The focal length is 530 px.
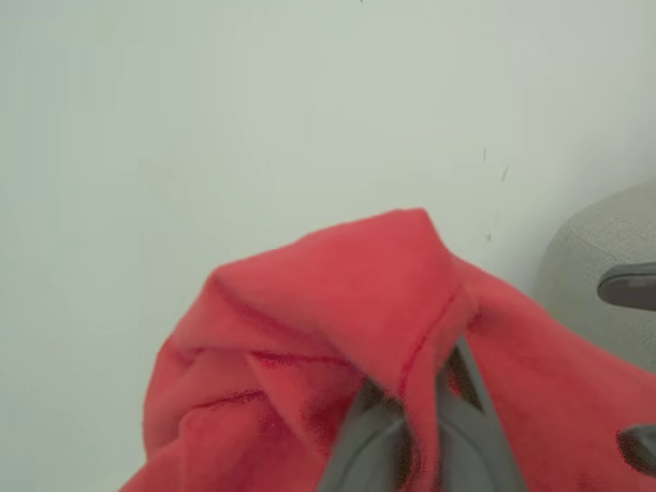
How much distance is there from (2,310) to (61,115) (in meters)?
0.216

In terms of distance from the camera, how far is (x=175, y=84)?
1.881 ft

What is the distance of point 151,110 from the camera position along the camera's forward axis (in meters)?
0.574

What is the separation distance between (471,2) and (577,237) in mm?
315

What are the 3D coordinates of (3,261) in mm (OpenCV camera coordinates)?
(-327, 18, 577)

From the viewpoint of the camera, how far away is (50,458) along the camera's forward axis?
66.3cm

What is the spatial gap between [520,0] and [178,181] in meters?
0.475

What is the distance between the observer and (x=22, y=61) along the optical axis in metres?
0.528

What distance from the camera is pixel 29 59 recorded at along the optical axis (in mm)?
529

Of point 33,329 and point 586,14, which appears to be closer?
point 33,329

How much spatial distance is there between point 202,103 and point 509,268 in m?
0.507

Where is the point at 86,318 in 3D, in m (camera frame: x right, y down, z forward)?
(-0.269, 0.084, 0.622)

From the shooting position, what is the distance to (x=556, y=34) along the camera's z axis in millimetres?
695

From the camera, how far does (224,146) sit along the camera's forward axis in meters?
0.609

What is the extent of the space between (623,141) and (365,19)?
48.2 cm

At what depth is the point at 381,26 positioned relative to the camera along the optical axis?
61.9cm

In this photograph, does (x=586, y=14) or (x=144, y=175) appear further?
(x=586, y=14)

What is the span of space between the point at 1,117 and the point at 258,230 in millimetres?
265

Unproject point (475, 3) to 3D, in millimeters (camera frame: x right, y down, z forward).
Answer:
(182, -296, 645)

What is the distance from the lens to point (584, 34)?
0.709m

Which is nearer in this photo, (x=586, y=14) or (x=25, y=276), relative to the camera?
(x=25, y=276)
